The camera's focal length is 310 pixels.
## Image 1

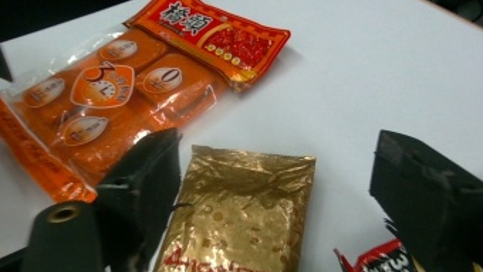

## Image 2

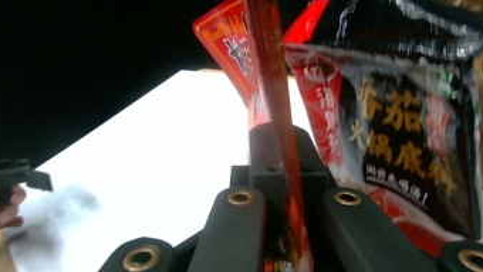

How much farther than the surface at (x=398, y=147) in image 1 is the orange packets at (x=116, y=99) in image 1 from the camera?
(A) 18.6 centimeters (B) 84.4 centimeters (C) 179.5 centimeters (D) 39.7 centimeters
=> A
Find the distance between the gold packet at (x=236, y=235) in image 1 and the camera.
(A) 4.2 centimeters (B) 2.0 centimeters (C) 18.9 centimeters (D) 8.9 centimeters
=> C
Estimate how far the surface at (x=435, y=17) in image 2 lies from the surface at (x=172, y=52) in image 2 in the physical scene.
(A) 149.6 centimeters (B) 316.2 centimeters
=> A
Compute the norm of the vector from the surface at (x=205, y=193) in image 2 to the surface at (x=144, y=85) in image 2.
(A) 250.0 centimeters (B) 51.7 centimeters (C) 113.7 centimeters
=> C
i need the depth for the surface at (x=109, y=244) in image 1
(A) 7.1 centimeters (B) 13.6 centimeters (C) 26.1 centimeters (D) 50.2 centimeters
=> A
